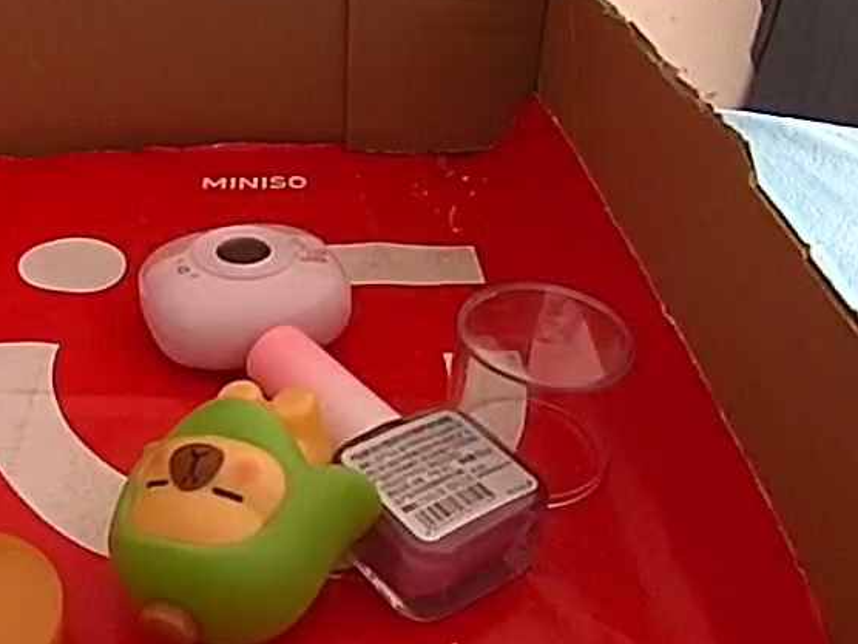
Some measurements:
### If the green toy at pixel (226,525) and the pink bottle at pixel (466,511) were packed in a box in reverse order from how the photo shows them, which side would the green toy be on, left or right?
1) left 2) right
2

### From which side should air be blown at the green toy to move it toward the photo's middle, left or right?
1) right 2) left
2

